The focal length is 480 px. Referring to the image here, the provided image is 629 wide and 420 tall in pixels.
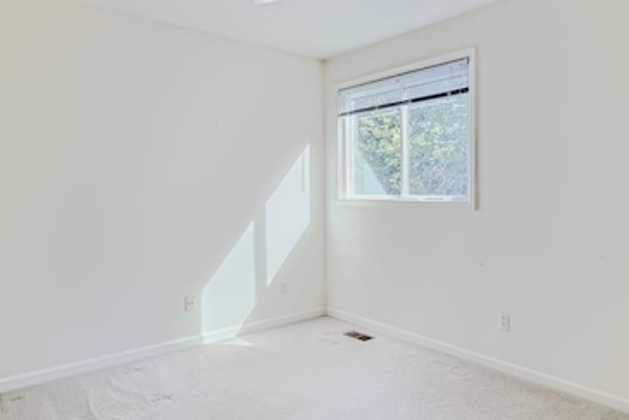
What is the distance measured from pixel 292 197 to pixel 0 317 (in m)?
2.06

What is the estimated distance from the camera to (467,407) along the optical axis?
2497 millimetres

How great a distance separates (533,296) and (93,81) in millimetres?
3068

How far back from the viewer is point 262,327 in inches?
162

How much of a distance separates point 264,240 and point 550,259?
2295mm

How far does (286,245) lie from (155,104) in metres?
1.50

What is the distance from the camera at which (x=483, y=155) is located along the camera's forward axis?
9.77 ft

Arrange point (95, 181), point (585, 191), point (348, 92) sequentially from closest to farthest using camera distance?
point (585, 191) → point (95, 181) → point (348, 92)

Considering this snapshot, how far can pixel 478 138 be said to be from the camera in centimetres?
300

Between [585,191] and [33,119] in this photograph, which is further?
[33,119]

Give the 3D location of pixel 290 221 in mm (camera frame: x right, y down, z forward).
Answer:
(-170, 90, 4240)

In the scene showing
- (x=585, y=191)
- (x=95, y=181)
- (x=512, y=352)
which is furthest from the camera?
(x=95, y=181)

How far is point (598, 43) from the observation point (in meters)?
2.31

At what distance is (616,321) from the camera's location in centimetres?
230

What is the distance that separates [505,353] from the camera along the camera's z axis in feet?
9.52

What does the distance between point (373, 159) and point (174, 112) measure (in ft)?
5.11

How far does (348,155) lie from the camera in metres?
4.28

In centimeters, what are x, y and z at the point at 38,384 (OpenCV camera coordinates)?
(-158, 103, 322)

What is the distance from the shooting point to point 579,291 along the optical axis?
2.47 meters

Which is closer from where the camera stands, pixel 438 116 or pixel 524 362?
pixel 524 362

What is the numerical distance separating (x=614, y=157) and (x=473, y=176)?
35.9 inches

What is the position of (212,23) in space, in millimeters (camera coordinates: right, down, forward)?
(-673, -1311, 3494)

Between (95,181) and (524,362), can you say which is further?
(95,181)
